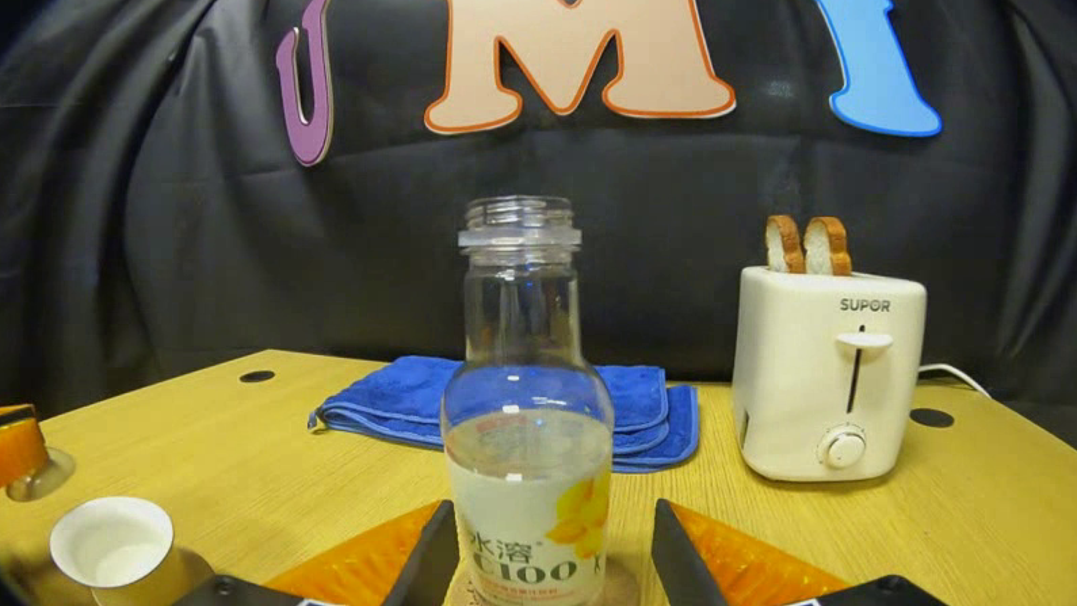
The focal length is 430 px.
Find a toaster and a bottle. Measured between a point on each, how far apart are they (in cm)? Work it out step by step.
Toaster: pixel (829, 328), depth ≈ 23.5 cm
Bottle: pixel (529, 419), depth ≈ 12.1 cm
Offset across the image ≈ 17.8 cm
Depth offset = 23.5 - 12.1 = 11.4 cm
Total distance = √(offset across the image² + depth offset²) = √(17.8² + 11.4²) = 21.1 cm
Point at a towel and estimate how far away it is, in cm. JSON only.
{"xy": [390, 403], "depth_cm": 39.4}
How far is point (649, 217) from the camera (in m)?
0.458
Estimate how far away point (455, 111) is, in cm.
46.7
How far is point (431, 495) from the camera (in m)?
0.276
